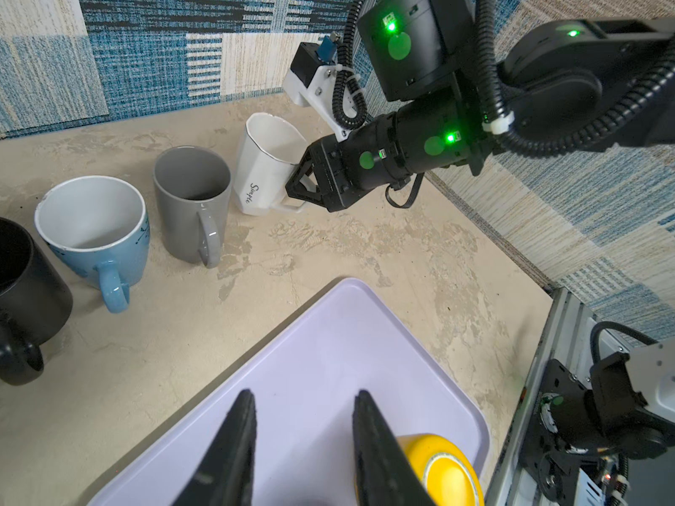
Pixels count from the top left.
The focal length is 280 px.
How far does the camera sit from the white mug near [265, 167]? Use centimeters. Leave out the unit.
31.8
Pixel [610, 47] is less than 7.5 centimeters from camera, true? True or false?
false
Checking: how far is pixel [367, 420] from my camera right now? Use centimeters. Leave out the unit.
7.6
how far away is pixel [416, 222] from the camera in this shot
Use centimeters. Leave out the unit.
58.2
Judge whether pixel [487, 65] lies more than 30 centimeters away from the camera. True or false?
false
